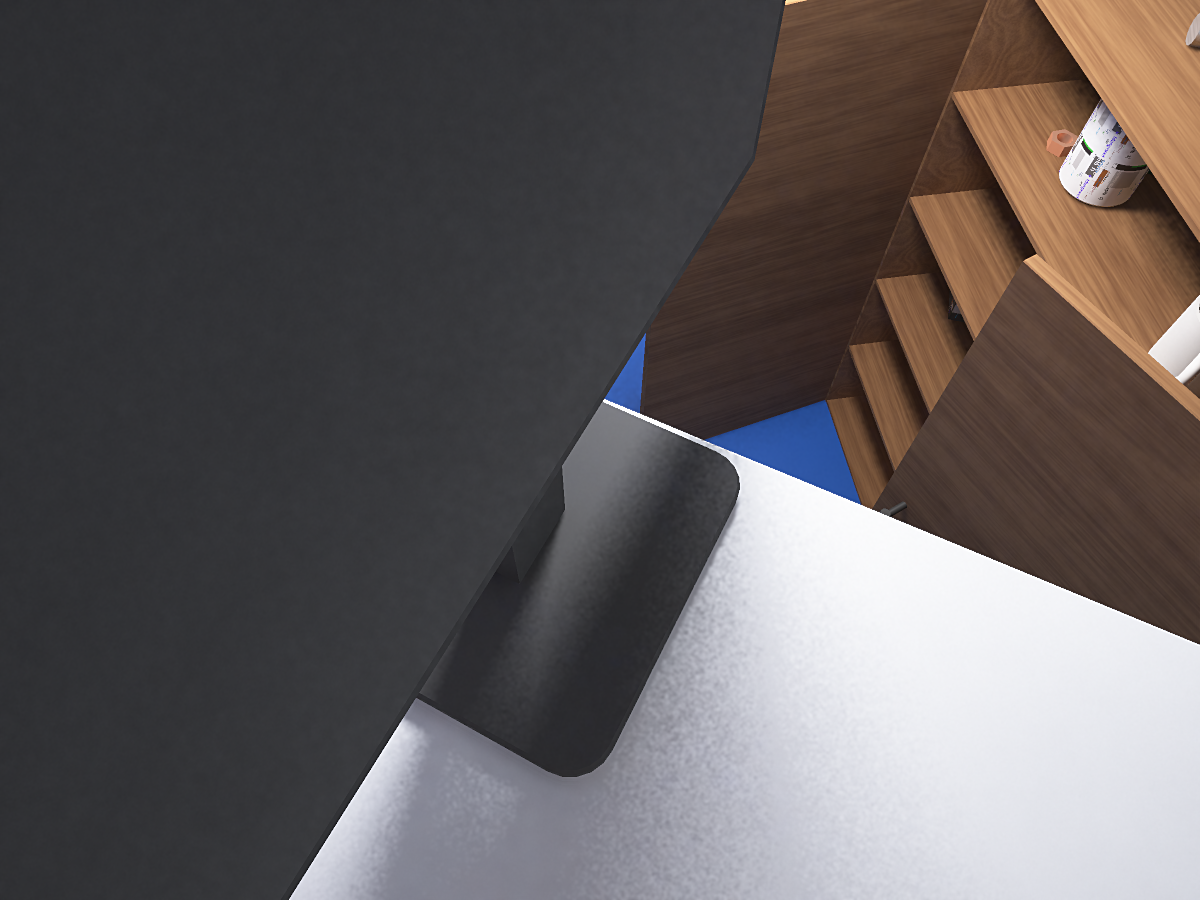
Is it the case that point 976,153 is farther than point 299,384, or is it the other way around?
point 976,153

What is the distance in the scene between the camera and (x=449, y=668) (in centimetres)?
48.0

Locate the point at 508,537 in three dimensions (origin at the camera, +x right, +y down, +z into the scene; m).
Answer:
(-0.044, 0.042, 0.413)

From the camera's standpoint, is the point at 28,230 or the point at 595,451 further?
the point at 595,451

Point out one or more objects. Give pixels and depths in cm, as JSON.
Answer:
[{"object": "monitor", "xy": [335, 403], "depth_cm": 22.5}]

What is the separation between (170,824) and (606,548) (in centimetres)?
30.9

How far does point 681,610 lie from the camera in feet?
1.643

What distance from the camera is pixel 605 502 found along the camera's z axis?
533 mm

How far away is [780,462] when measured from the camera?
4.793ft

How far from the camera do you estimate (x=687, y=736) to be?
472 mm

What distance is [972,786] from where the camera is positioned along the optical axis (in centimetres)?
45.9

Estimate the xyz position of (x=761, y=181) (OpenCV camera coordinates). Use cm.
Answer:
(18.5, -30.8, 99.1)

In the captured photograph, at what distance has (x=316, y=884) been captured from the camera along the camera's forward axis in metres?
0.435

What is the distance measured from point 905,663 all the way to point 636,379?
42.86 inches

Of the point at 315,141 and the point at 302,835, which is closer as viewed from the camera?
the point at 315,141

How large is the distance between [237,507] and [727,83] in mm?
337

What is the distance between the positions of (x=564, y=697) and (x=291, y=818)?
0.605ft

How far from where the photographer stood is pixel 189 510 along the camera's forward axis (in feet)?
0.621
